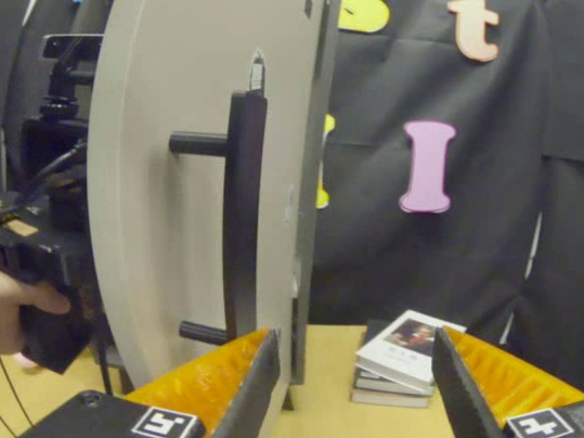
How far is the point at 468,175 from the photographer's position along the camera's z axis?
3.093 ft

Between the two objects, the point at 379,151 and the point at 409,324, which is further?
the point at 379,151

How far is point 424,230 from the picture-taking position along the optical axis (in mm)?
963

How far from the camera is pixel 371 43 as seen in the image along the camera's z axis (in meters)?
0.927

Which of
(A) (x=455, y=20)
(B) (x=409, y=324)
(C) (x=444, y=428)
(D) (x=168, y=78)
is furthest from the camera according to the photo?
(A) (x=455, y=20)

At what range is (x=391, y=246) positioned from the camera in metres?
0.962

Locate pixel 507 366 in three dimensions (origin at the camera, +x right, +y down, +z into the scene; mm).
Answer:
(73, 62, 95)

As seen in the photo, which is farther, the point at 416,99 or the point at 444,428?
the point at 416,99

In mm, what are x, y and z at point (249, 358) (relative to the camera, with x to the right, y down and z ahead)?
(-19, 65, 132)

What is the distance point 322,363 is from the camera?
2.308ft

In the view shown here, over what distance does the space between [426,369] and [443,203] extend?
1.924 feet

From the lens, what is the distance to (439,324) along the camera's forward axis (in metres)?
0.685

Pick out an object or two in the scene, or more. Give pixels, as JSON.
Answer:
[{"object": "door", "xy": [196, 166]}]

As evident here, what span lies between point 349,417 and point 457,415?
1.850ft

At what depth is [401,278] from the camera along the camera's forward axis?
3.201 ft

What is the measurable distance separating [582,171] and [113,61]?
1.128 metres

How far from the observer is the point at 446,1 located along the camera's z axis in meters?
0.892

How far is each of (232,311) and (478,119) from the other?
104.1 centimetres
